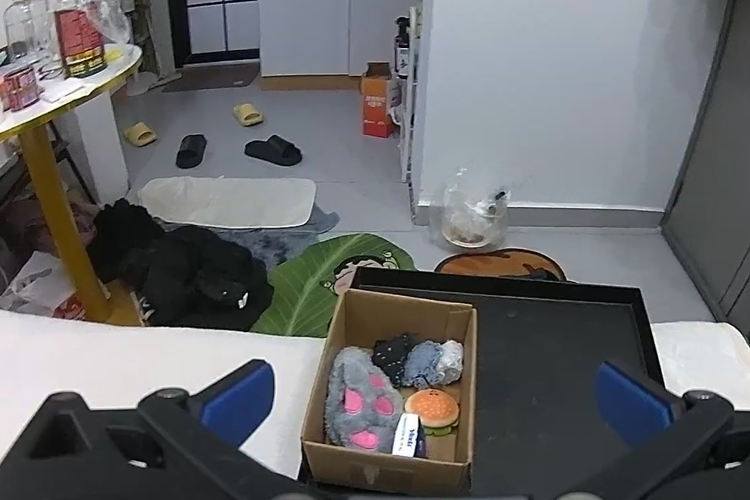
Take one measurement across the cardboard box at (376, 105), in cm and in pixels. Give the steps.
True span: about 31.5 cm
Opposite edges: (374, 62), (378, 136)
Span in the image = sqrt((378 - 374)^2 + (136 - 62)^2) = 74 px
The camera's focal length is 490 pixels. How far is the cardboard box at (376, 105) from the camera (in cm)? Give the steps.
Distance from the camera = focal length * true span / span in the image = 490 * 31.5 / 74 = 208.6 cm
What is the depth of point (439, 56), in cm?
126.8
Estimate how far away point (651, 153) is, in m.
1.51
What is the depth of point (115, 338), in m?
0.56
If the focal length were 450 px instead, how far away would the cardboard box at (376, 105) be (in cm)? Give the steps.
Distance from the camera = focal length * true span / span in the image = 450 * 31.5 / 74 = 191.6 cm
